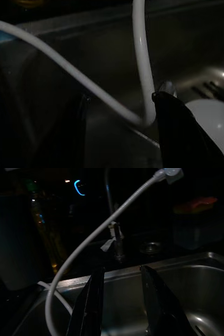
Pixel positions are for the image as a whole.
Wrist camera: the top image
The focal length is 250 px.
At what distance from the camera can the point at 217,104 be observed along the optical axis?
1.571 ft

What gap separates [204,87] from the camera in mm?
557

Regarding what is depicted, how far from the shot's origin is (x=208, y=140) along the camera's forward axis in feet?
0.259

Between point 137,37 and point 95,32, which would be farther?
point 95,32

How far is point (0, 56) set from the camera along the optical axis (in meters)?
0.288

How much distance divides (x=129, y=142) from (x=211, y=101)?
17.4cm

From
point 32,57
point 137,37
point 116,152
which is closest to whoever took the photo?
point 137,37

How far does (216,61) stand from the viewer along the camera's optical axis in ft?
1.878

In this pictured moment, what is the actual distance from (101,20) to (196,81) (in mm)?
309

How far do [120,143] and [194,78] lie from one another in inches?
9.25

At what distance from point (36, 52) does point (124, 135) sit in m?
0.228

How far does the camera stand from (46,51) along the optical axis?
291 millimetres

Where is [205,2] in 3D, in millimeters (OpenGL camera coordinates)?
(161, 142, -432)

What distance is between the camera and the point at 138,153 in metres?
0.436

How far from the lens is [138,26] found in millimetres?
219

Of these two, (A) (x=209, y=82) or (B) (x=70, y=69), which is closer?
(B) (x=70, y=69)

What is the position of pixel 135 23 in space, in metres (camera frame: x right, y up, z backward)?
(0.021, 0.054, -0.220)

